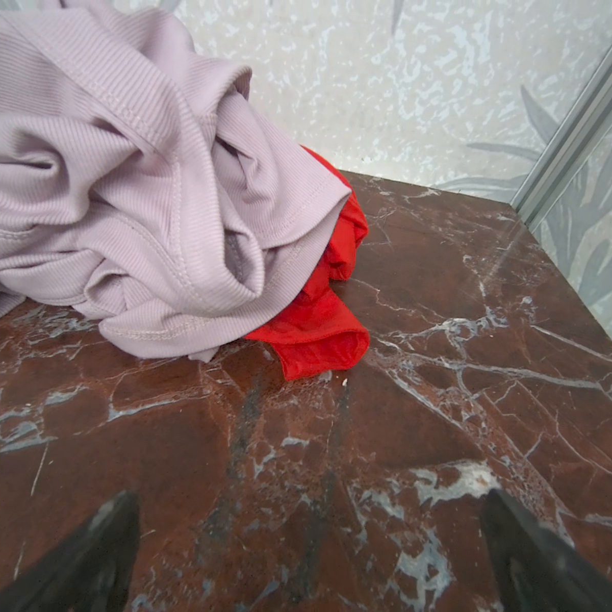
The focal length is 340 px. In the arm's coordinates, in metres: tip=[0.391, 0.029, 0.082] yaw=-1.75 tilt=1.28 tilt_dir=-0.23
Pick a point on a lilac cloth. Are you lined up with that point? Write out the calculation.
Lilac cloth: at (95, 185)
Spot straight below the gripper: (272, 571)
Gap right in the image ≈ -0.091 m
Gap up in the image ≈ 0.106 m
Image right, in the arm's axes = (cos(yaw), sin(yaw)) = (cos(-1.75), sin(-1.75)) = (-0.178, -0.984)
Image up, in the arm's axes = (-sin(yaw), cos(yaw)) = (0.984, -0.178)
Move = gap right * image right + gap up * image up = -0.091 * (-0.178, -0.984) + 0.106 * (0.984, -0.178) = (0.121, 0.071) m
Target = tip + move = (0.391, 0.029) + (0.121, 0.071) = (0.512, 0.100) m
Length of the move = sqrt(0.121^2 + 0.071^2) = 0.140 m
Lined up (within 0.02 m)? 0.140 >= 0.02, so no
